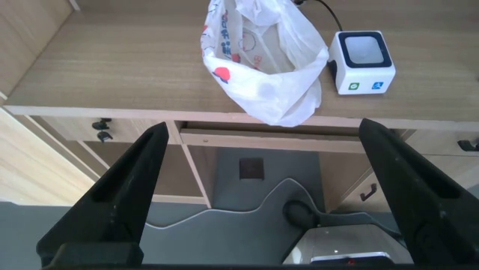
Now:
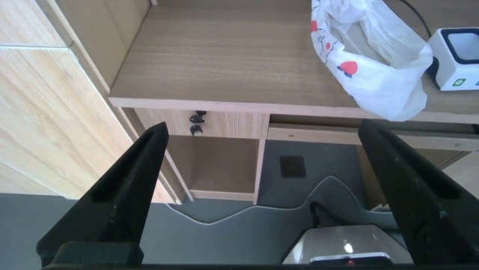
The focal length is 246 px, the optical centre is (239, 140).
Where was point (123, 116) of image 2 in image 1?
[35, 123]
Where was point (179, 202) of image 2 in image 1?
hidden
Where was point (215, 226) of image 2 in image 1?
[168, 230]
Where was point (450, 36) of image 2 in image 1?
[347, 39]
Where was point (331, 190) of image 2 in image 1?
[288, 193]
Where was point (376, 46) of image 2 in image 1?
[285, 50]
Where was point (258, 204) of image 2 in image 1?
[213, 207]
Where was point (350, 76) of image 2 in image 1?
[226, 81]
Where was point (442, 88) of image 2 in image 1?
[340, 92]
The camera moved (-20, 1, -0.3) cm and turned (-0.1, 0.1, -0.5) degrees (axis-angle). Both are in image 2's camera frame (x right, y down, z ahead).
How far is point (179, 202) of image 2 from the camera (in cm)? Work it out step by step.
In image 1: hidden, so can't triangulate
Depth by eye ≈ 105.0 cm
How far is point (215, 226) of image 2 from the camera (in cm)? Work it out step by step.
In image 1: (168, 230)
Lens distortion: small
Without the rotation = (168, 230) rotated by (0.1, -0.1, 0.5) degrees = (167, 229)
Disparity in x = 167 − 215 = -48 px
Pixels from centre = 167 − 239 = -72 px
Depth = (focal length × move right − pixels from centre × move ahead) ÷ disparity = (246 × (-20) − (-72) × (-0.3)) ÷ (-48) = (-4920 − 21.6) ÷ (-48) = -4941.6 ÷ (-48) = 103.0 cm
